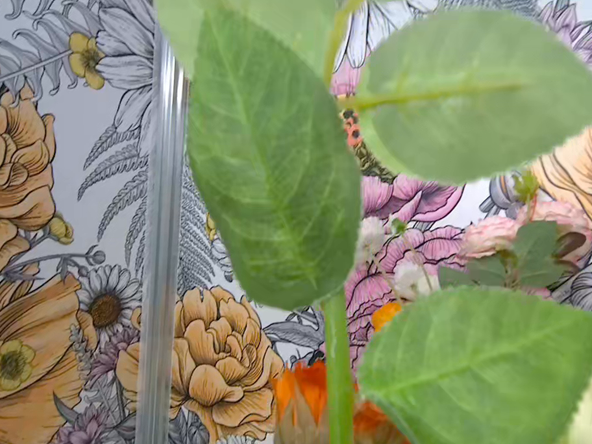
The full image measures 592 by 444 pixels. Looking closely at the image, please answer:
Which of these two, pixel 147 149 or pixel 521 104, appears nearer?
pixel 521 104

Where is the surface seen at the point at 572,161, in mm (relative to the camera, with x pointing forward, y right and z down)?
(463, 311, -63)

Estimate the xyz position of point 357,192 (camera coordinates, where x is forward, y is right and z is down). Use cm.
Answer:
(8.7, 1.3, -0.5)

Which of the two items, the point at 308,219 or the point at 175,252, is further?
the point at 175,252

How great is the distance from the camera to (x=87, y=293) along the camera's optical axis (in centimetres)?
70.1

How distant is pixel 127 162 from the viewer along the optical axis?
2.404ft

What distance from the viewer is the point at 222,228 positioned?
9.5 cm

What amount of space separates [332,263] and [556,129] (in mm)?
51

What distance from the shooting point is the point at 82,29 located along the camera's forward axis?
0.659 meters

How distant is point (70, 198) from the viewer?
26.22 inches

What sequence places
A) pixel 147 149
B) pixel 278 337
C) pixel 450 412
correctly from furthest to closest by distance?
pixel 147 149
pixel 278 337
pixel 450 412

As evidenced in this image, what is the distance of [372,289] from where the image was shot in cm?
59.8

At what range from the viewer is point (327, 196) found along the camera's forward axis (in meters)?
0.087

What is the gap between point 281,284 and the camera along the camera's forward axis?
3.65 inches

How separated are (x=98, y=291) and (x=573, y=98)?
2.418 ft

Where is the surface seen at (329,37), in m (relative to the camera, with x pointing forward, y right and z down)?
(0.093, 0.007, -0.035)

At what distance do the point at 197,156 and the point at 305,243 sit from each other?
2.7cm

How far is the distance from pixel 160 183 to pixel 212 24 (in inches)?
28.10

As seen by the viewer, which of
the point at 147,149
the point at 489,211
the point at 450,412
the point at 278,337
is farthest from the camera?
the point at 147,149

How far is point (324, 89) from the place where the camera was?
87 mm

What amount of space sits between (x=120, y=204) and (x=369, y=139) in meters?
0.697

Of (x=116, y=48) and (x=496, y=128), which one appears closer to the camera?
(x=496, y=128)

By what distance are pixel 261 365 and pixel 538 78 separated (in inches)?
26.45
